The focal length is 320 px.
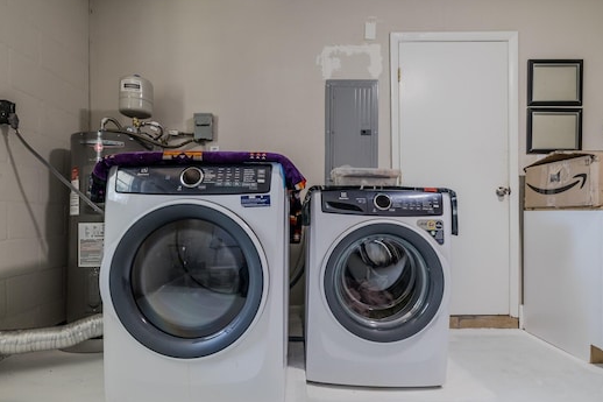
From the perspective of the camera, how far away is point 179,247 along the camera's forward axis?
118 cm

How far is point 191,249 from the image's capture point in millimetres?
1179

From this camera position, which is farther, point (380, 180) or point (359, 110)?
point (359, 110)

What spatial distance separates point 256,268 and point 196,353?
362mm

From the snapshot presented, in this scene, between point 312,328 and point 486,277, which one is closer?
point 312,328

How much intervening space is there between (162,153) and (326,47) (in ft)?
5.37

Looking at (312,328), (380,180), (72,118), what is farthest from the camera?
(72,118)

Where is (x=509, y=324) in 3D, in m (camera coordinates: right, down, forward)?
(1.43, 0.86, 2.17)

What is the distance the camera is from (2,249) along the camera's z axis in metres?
1.51

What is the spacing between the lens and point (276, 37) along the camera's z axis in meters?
2.33

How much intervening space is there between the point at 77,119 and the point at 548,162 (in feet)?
9.96

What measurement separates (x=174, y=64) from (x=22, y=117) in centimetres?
101

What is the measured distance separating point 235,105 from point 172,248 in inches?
56.2

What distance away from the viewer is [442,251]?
4.41 feet

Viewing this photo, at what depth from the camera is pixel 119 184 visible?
1.12 m

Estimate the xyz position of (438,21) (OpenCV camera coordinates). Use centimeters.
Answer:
(96, -126, 234)

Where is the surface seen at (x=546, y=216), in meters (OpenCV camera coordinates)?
(1.51, 0.10, 1.99)

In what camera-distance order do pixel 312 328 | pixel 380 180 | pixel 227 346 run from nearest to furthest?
1. pixel 227 346
2. pixel 312 328
3. pixel 380 180

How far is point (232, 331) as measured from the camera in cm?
108

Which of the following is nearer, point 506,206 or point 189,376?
point 189,376

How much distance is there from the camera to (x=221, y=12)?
91.8 inches

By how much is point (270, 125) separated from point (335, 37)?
773 mm

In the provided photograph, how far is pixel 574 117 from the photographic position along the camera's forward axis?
7.54 ft
